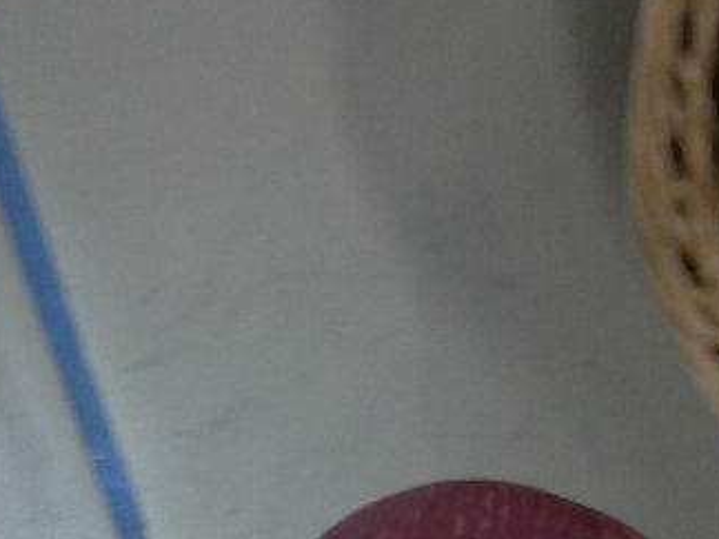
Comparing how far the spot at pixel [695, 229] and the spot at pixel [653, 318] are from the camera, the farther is the spot at pixel [653, 318].
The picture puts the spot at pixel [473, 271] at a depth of 30.3 centimeters.
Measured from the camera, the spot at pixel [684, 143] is 22.7 centimeters away.
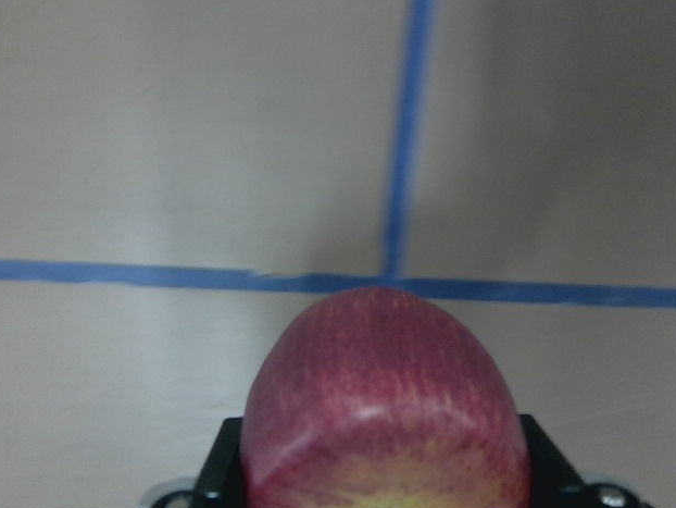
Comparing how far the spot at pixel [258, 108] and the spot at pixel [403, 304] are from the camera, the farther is the spot at pixel [258, 108].
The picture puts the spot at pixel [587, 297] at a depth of 23.2 centimeters.
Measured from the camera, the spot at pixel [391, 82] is 21.0 centimeters away.
